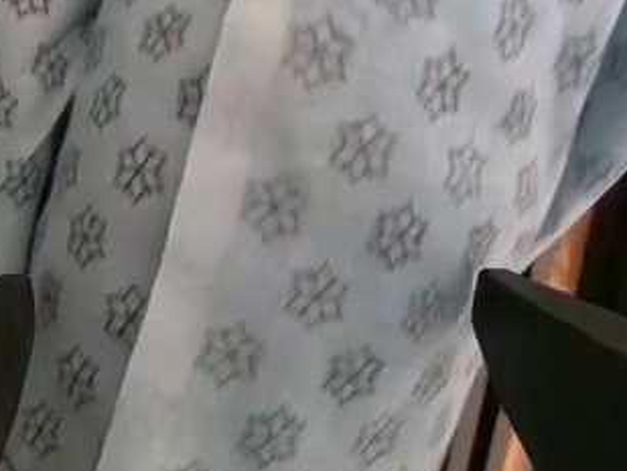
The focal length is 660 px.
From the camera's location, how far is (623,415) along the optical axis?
88 mm

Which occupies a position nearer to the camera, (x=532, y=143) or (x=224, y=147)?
(x=224, y=147)

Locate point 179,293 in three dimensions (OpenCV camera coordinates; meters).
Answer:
(-0.021, 0.009, 0.102)

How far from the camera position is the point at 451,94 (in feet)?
0.351

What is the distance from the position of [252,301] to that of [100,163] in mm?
33

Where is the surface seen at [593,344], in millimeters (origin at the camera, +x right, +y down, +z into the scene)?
(35, 14, 93)

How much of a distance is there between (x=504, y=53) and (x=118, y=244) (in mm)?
68

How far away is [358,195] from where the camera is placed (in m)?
0.104

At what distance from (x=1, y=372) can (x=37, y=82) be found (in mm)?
51

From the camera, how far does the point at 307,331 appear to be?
0.107 m

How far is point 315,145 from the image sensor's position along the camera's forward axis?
0.101 meters

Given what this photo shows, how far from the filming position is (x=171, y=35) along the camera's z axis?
0.100 metres

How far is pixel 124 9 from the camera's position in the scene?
102 mm

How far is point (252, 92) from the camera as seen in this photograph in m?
0.098

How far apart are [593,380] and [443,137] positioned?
4.0cm

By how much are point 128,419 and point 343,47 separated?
66mm

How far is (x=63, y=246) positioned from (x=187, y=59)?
37 mm

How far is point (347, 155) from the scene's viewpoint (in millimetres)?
102

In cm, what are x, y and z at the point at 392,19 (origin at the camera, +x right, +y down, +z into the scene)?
(1.1, -3.2, 10.0)

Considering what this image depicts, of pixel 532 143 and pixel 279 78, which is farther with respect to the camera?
pixel 532 143
